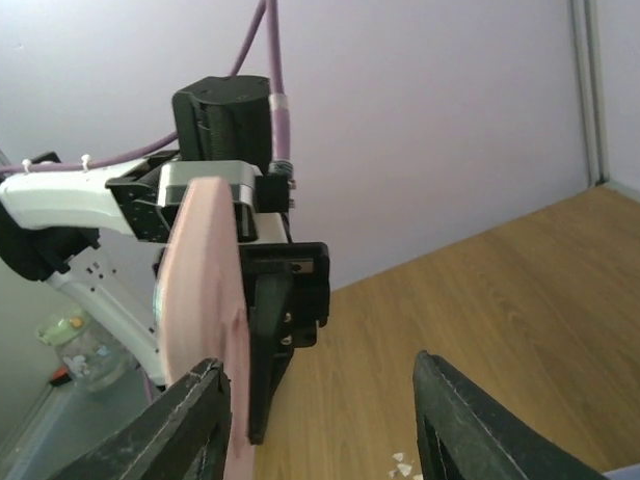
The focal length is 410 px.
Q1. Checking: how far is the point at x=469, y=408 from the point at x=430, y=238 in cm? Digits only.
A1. 80.7

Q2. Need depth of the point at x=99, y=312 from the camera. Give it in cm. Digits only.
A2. 49.0

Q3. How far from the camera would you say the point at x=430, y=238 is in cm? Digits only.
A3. 84.6

